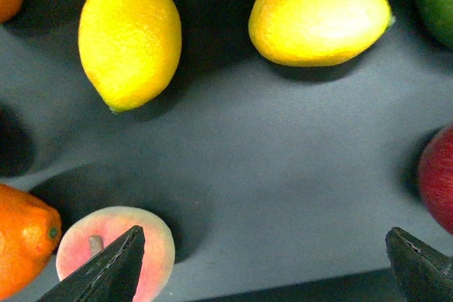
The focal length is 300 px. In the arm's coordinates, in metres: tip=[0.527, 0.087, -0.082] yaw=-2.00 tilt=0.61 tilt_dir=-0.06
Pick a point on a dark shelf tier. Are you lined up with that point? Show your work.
Dark shelf tier: at (283, 176)
Going straight down, the gripper lands at: (289, 207)
Offset right in the image ≈ -0.004 m
Offset up in the image ≈ 0.023 m
Image right, in the arm's axes = (cos(yaw), sin(yaw)) = (cos(-2.00), sin(-2.00)) = (-0.416, -0.909)
Image up, in the arm's axes = (-sin(yaw), cos(yaw)) = (0.909, -0.416)
Move = offset right * image right + offset up * image up = -0.004 * (-0.416, -0.909) + 0.023 * (0.909, -0.416) = (0.023, -0.006) m
Target = tip + move = (0.527, 0.087) + (0.023, -0.006) = (0.550, 0.081) m
Length of the move = sqrt(0.023^2 + (-0.006)^2) = 0.024 m
Lined up (within 0.02 m)? 0.024 >= 0.02, so no
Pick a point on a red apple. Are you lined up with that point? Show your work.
Red apple: at (451, 179)
Going straight down, the gripper lands at: (289, 207)
Offset right in the image ≈ 0.085 m
Offset up in the image ≈ 0.021 m
Image right, in the arm's axes = (cos(yaw), sin(yaw)) = (cos(-2.00), sin(-2.00)) = (-0.416, -0.909)
Image up, in the arm's axes = (-sin(yaw), cos(yaw)) = (0.909, -0.416)
Move = offset right * image right + offset up * image up = 0.085 * (-0.416, -0.909) + 0.021 * (0.909, -0.416) = (-0.016, -0.086) m
Target = tip + move = (0.527, 0.087) + (-0.016, -0.086) = (0.511, 0.001) m
Length of the move = sqrt((-0.016)^2 + (-0.086)^2) = 0.087 m
Lined up (within 0.02 m)? 0.087 >= 0.02, so no
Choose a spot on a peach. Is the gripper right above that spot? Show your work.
Peach: at (152, 256)
Going straight down, the gripper lands at: (289, 207)
Offset right in the image ≈ -0.092 m
Offset up in the image ≈ -0.034 m
Image right, in the arm's axes = (cos(yaw), sin(yaw)) = (cos(-2.00), sin(-2.00)) = (-0.416, -0.909)
Image up, in the arm's axes = (-sin(yaw), cos(yaw)) = (0.909, -0.416)
Move = offset right * image right + offset up * image up = -0.092 * (-0.416, -0.909) + (-0.034) * (0.909, -0.416) = (0.007, 0.098) m
Target = tip + move = (0.527, 0.087) + (0.007, 0.098) = (0.534, 0.185) m
Length of the move = sqrt(0.007^2 + 0.098^2) = 0.098 m
Lined up (within 0.02 m)? 0.098 >= 0.02, so no
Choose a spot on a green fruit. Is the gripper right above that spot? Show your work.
Green fruit: at (448, 14)
Going straight down, the gripper lands at: (289, 207)
Offset right in the image ≈ 0.087 m
Offset up in the image ≈ 0.110 m
Image right, in the arm's axes = (cos(yaw), sin(yaw)) = (cos(-2.00), sin(-2.00)) = (-0.416, -0.909)
Image up, in the arm's axes = (-sin(yaw), cos(yaw)) = (0.909, -0.416)
Move = offset right * image right + offset up * image up = 0.087 * (-0.416, -0.909) + 0.110 * (0.909, -0.416) = (0.064, -0.125) m
Target = tip + move = (0.527, 0.087) + (0.064, -0.125) = (0.591, -0.038) m
Length of the move = sqrt(0.064^2 + (-0.125)^2) = 0.140 m
Lined up (within 0.02 m)? 0.140 >= 0.02, so no
